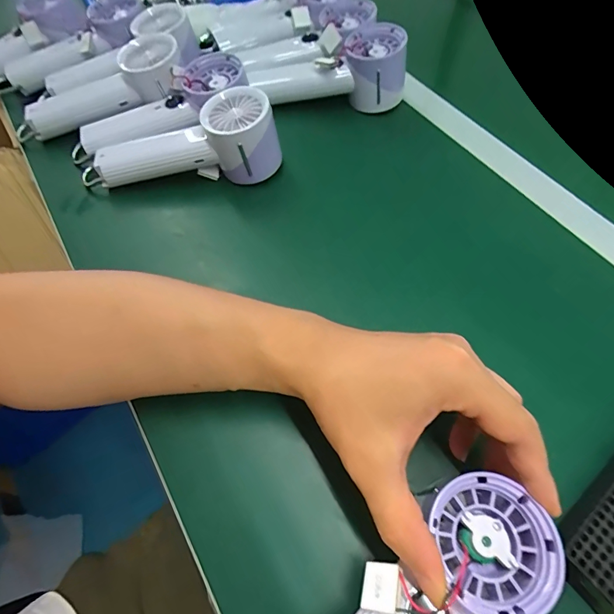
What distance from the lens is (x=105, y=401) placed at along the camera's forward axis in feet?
0.845

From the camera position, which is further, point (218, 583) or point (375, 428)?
point (218, 583)

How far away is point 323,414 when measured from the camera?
7.96 inches

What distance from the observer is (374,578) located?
192mm

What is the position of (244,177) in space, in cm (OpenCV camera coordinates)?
(-6.0, -12.4, 36.3)

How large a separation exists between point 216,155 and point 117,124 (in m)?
0.125

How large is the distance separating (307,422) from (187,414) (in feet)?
0.266

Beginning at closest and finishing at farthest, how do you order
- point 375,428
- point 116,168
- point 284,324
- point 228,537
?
point 375,428
point 284,324
point 228,537
point 116,168

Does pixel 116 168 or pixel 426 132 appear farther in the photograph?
pixel 426 132

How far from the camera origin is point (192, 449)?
25.7cm

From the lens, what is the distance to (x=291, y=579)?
23.9 cm

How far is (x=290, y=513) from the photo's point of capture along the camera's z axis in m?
0.250

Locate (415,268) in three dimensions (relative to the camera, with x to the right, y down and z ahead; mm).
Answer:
(132, -47, 463)

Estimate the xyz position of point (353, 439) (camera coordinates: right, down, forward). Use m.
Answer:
(0.024, 0.067, 0.193)

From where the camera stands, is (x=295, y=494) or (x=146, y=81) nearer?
(x=295, y=494)

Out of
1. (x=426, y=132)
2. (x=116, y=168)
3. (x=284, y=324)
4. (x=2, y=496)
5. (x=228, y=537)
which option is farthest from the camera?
(x=2, y=496)

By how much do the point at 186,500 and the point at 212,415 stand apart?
5.9 centimetres

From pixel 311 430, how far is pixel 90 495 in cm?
89.3

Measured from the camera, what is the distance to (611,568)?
8.44 inches

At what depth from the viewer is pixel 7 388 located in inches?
9.74

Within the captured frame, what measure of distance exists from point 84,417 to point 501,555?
865mm

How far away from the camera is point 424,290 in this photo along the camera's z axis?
46.6 centimetres

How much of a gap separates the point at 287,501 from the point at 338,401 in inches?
3.94
